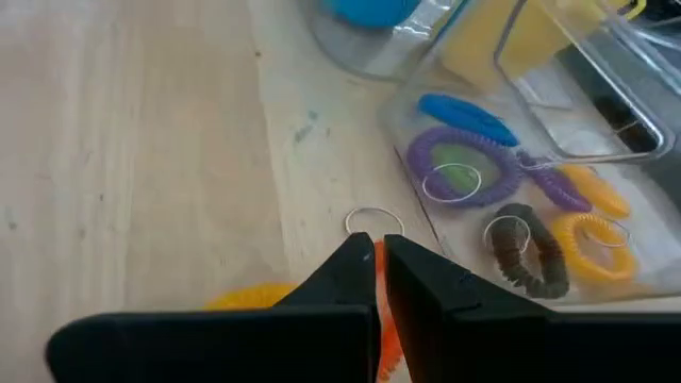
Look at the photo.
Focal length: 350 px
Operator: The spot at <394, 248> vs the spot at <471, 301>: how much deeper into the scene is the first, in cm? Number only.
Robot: 2.9
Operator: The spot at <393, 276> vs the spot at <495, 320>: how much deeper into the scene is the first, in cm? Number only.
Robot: 4.5
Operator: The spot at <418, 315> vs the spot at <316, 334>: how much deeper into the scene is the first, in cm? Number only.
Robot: 3.7
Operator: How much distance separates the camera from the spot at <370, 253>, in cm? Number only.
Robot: 8.5
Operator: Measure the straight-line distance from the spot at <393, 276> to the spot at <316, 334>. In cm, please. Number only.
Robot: 5.8
